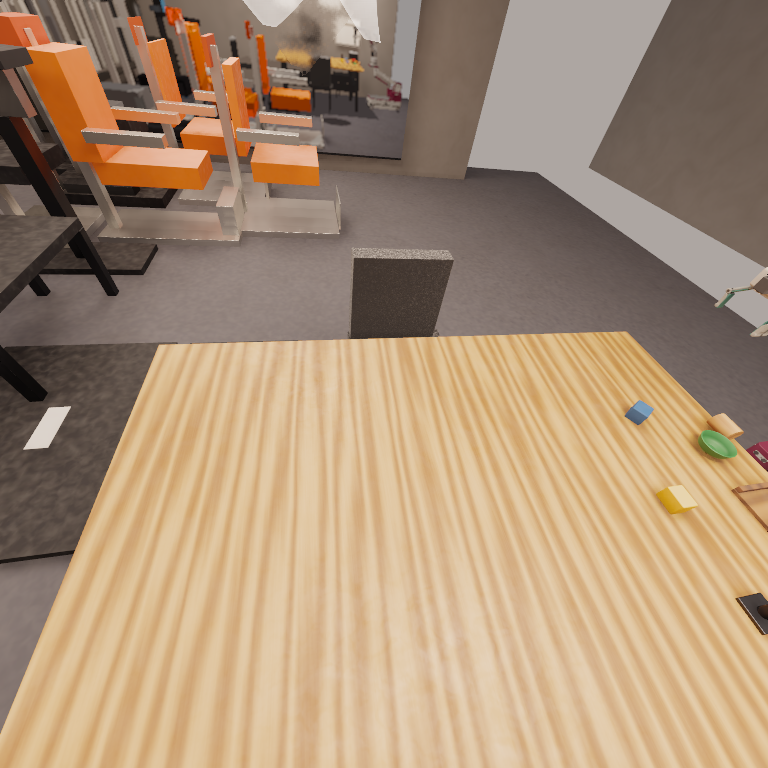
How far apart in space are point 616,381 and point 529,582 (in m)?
0.864

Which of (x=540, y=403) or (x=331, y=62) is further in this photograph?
(x=331, y=62)

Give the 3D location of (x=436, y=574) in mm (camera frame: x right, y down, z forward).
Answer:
(117, 425, 733)

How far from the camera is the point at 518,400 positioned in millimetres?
1114

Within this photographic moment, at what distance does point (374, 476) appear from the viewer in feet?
2.864

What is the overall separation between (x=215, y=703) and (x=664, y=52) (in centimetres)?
882.9

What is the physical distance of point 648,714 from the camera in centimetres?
61.5

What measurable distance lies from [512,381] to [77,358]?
2.421 metres

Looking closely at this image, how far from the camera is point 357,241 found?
11.320ft

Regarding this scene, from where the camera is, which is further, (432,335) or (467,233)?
(467,233)

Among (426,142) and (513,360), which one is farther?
(426,142)

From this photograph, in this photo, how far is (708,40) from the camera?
464.6 cm

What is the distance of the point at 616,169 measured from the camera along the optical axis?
6.137 meters

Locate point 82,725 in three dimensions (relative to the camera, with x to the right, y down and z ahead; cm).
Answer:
(-48.7, 55.2, 53.1)

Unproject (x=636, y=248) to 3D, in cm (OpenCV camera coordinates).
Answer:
(319.4, -171.4, 415.5)

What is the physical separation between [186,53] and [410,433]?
5245 mm

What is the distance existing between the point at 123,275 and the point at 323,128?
3358 millimetres

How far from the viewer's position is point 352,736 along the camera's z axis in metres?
0.555

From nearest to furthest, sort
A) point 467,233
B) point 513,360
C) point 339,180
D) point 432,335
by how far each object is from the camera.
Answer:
point 513,360, point 432,335, point 467,233, point 339,180

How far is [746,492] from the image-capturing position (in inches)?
37.52

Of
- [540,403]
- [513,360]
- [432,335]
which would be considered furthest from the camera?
[432,335]

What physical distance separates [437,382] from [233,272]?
95.91 inches

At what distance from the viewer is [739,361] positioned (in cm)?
275.8
